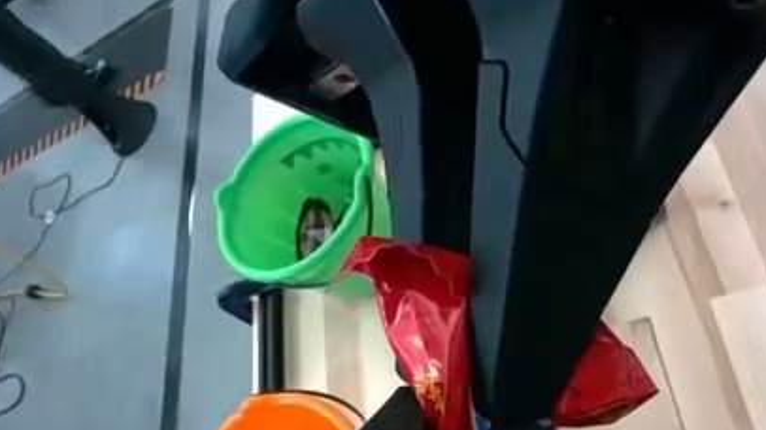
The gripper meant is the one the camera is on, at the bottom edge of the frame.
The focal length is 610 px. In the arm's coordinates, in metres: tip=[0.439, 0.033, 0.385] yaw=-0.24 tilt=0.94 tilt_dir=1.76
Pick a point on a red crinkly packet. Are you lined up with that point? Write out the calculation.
Red crinkly packet: at (431, 408)
Spot straight below the gripper: (447, 415)
Gap right in the image ≈ 0.005 m (as if seen from straight overhead; perspective puts the point's pixel left of the landing spot)
Gap up in the image ≈ -0.004 m
Image right, in the arm's axes = (cos(yaw), sin(yaw)) = (cos(-0.24), sin(-0.24)) = (0.971, -0.238)
Image up, in the arm's axes = (-sin(yaw), cos(yaw)) = (0.238, 0.971)
Move = gap right × image right + gap up × image up = 0.005 × (0.971, -0.238) + (-0.004) × (0.238, 0.971) = (0.004, -0.005) m
Target = tip + move = (0.439, 0.033) + (0.004, -0.005) = (0.443, 0.028) m
Length of the move = √(0.004² + (-0.005)²) = 0.006 m
Lined up (within 0.02 m)? 0.006 < 0.02, so yes
